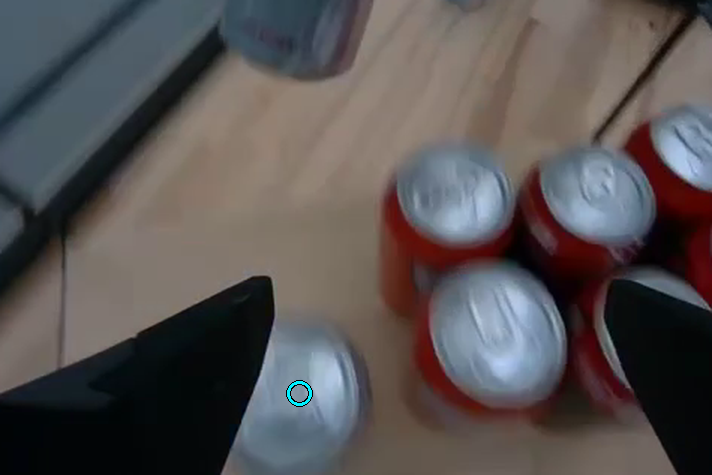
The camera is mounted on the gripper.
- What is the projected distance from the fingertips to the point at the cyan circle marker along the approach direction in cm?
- 4.8 centimeters
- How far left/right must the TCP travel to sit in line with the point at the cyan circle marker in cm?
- left by 4.7 centimeters
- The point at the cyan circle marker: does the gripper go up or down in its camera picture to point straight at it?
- down
